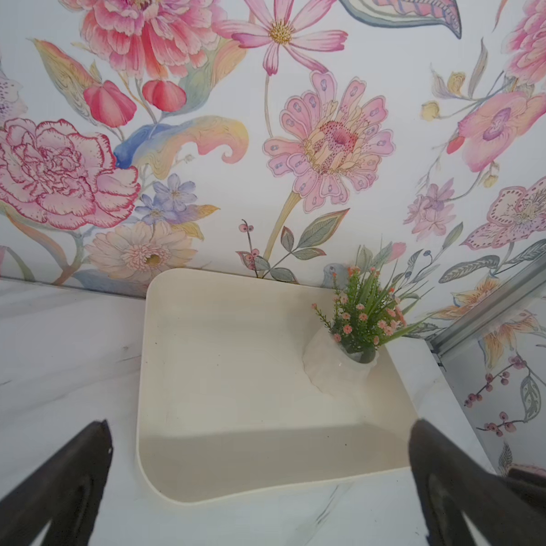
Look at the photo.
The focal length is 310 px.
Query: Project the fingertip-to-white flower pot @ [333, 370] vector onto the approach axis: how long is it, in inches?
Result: Roughly 10.3 in ahead of the tips.
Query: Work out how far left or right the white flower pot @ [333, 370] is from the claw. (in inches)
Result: 4.0 in right.
